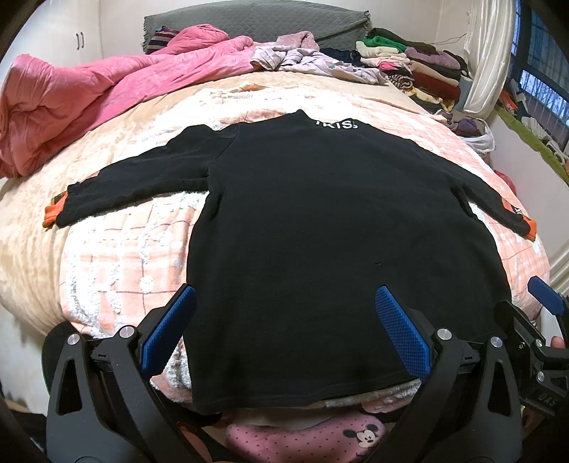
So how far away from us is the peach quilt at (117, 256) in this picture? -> approximately 188 millimeters
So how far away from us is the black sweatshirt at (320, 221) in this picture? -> approximately 228 millimeters
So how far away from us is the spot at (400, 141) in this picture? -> approximately 381 millimeters
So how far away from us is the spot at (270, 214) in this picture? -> approximately 225 millimeters
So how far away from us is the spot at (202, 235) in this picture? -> approximately 193 millimeters
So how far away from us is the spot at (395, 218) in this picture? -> approximately 241 millimeters
